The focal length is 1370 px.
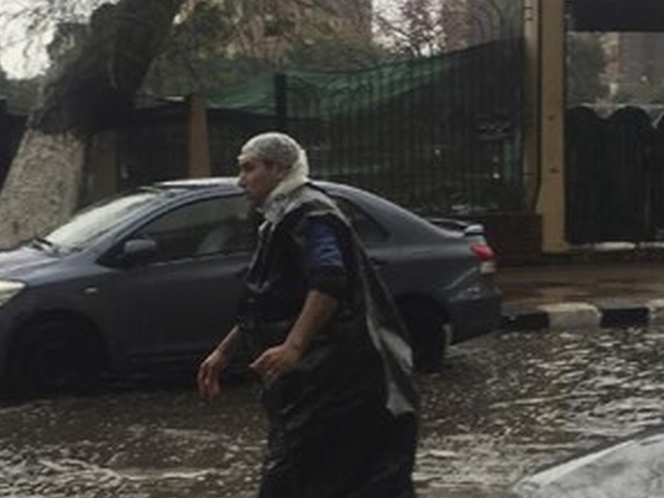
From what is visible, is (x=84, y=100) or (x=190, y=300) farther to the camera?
(x=84, y=100)

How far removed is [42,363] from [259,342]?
4.29 m

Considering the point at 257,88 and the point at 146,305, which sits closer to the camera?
the point at 146,305

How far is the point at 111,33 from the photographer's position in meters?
12.4

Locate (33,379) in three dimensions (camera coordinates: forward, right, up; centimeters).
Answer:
(853, -186, -81)

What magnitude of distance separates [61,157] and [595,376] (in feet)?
19.5

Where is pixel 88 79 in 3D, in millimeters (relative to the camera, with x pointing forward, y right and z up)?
(13027, -2298, 1599)

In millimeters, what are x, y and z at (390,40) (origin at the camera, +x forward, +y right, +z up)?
(17666, 754, 2672)

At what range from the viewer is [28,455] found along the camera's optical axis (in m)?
7.20

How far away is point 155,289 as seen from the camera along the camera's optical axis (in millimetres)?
8611

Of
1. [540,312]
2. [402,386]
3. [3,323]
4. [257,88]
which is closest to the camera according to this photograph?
[402,386]

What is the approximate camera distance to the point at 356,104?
1502 cm

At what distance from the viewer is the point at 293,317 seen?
14.7 feet

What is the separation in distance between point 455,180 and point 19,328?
800cm

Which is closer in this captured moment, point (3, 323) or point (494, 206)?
point (3, 323)

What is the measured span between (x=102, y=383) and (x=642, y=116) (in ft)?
30.2

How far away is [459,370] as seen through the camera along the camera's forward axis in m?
9.78

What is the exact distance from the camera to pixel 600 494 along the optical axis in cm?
292

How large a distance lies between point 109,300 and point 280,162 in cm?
424

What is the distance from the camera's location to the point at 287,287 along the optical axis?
4.48 m

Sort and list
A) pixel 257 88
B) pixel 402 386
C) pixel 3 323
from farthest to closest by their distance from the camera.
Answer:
pixel 257 88, pixel 3 323, pixel 402 386

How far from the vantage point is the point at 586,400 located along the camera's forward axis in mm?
8564

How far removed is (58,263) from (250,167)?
4.26m
